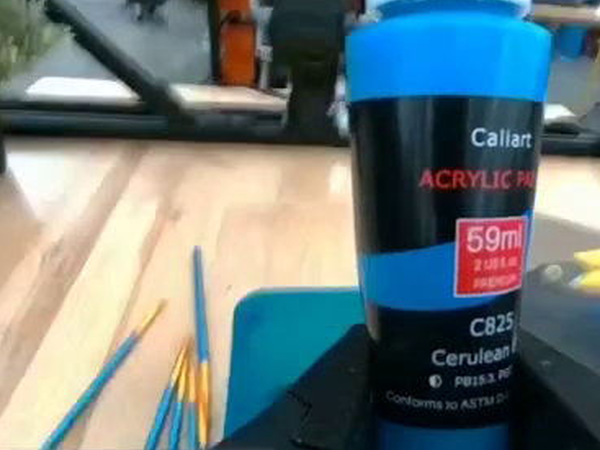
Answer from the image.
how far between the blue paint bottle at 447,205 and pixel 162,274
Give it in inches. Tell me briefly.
It's about 14.5 inches.
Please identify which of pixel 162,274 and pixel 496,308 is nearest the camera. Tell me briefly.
Pixel 496,308 is closer to the camera.
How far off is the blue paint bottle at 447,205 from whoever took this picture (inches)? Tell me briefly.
It's about 2.9 inches away.
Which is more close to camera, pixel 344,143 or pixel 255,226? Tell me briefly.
Looks like pixel 255,226.
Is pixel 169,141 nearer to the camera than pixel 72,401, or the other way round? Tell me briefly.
Pretty sure it's pixel 72,401.
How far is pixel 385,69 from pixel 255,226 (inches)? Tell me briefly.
Best guess: 15.9 inches.
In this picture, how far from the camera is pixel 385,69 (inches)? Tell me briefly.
About 2.9 inches from the camera.
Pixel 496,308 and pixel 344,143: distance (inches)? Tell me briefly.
Close to 21.5 inches.
